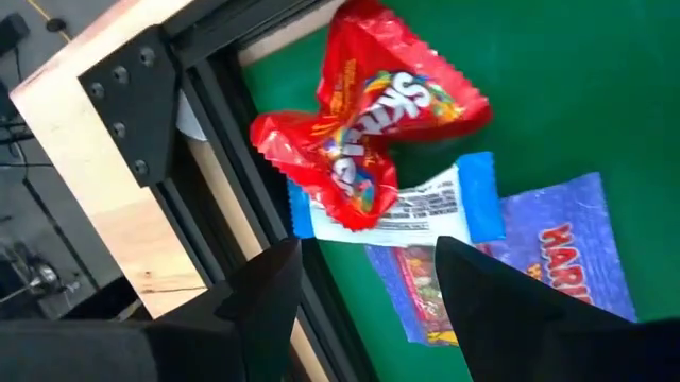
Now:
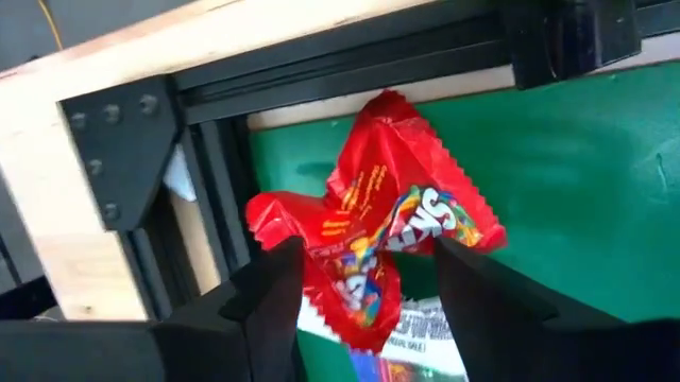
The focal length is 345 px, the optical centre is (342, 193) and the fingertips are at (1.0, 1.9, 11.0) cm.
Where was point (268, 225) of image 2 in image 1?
[267, 139]
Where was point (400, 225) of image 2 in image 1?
[368, 105]
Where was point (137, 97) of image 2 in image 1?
[137, 52]
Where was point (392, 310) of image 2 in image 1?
[389, 194]
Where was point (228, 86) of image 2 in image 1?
[210, 22]
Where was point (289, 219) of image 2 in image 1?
[282, 128]
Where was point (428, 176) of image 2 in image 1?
[400, 63]
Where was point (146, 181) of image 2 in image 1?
[162, 132]
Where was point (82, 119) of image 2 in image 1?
[99, 88]
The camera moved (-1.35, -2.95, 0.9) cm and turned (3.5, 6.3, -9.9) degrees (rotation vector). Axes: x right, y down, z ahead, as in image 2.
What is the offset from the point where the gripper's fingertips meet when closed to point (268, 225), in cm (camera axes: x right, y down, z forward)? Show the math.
Match in image 1: (267, 139)
Lens distortion: small
With the camera's turn undone = (267, 139) rotated by (-3.5, -6.3, 9.9) degrees = (236, 143)
Disparity in y = 143 - 225 = -82 px
Pixels from centre = 143 - 193 = -50 px
Depth = (focal length × move down - pixels from centre × move ahead) / disparity = (345 × (-2.95) - (-50) × 0.9) / (-82) = (-1017.75 - (-45)) / (-82) = -972.75 / (-82) = 11.9 cm
Right of the camera = (x - centre x) × depth / focal length = (268 - 342) × 11.9 / 345 = -2.6 cm
Down from the camera = (y - centre y) × depth / focal length = (225 - 193) × 11.9 / 345 = 1.1 cm
Offset = (right, down, depth) - fingertips = (-2.6, 1.1, 11.9) - (1.0, 1.9, 11.0) = (-3.6, -0.8, 0.9) cm
Between the fingers? maybe
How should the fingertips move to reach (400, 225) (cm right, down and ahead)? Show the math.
Match in image 1: (368, 105)
Lens distortion: small
With the camera's turn undone = (368, 105) rotated by (-3.5, -6.3, 9.9) degrees = (343, 130)
Disparity in y = 130 - 225 = -95 px
Pixels from centre = 130 - 193 = -63 px
Depth = (focal length × move down - pixels from centre × move ahead) / disparity = (345 × (-2.95) - (-63) × 0.9) / (-95) = (-1017.75 - (-56.7)) / (-95) = -961.05 / (-95) = 10.1 cm
Right of the camera = (x - centre x) × depth / focal length = (400 - 342) × 10.1 / 345 = 1.7 cm
Down from the camera = (y - centre y) × depth / focal length = (225 - 193) × 10.1 / 345 = 0.9 cm
Offset = (right, down, depth) - fingertips = (1.7, 0.9, 10.1) - (1.0, 1.9, 11.0) = (0.7, -1.0, -0.9) cm
Between the fingers? maybe
